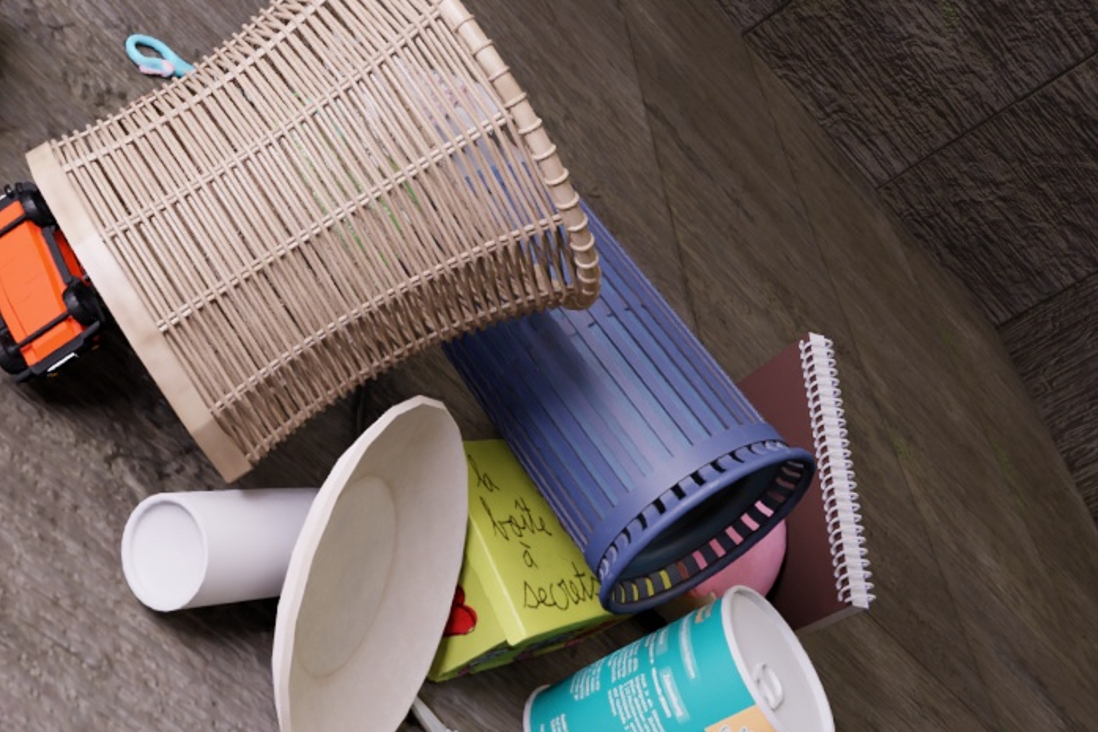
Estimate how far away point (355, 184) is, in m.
0.93
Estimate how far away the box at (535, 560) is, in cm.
89.1
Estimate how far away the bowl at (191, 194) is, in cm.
82.4
